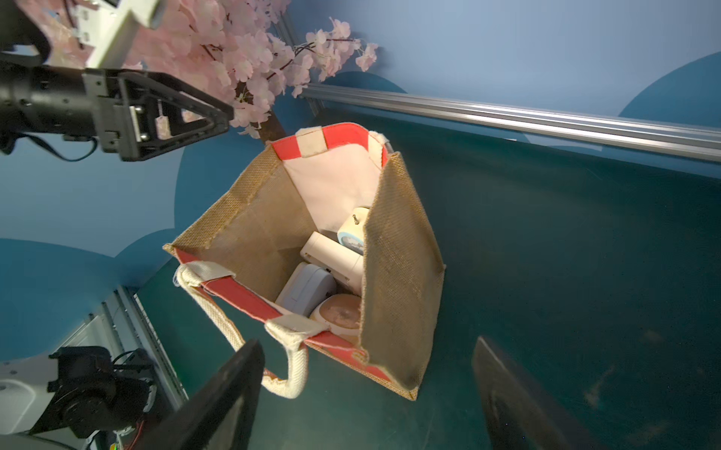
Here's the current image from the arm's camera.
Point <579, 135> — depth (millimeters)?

Close to 442mm.

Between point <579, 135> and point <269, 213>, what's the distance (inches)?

About 21.4in.

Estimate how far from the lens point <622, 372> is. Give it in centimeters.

Looks like 30.0cm.

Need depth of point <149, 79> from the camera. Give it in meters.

Around 0.235m.

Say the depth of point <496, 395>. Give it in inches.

Looks like 3.2in.

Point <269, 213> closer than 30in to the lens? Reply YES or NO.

YES

